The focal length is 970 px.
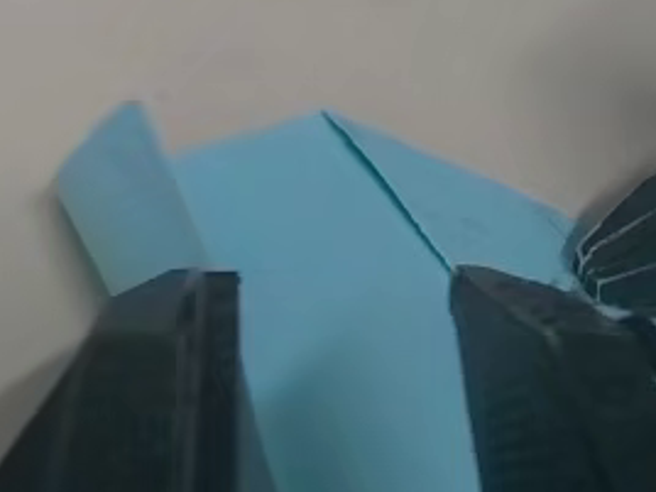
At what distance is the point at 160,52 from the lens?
0.497 feet

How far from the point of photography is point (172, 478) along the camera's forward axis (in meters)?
0.061

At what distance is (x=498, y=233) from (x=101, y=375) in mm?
100

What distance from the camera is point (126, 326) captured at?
0.243ft

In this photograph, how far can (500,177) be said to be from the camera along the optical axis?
6.66 inches

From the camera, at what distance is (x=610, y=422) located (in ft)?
0.226

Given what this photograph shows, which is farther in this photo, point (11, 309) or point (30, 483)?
point (11, 309)

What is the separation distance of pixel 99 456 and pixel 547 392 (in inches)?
1.32

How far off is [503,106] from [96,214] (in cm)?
9.6

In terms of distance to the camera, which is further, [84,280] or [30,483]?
[84,280]

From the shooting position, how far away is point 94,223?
11.5cm

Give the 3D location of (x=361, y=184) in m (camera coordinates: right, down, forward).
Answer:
(0.005, -0.010, 0.149)

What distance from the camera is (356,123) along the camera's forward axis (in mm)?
159

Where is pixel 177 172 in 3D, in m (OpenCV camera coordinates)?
(-0.021, -0.010, 0.130)

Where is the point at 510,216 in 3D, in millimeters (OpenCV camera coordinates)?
(30, -5, 162)

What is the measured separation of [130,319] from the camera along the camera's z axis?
7.5cm

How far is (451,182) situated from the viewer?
16.1 centimetres

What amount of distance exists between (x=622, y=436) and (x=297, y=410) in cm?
5.1

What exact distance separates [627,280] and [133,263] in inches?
3.39

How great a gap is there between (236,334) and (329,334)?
4.6 centimetres
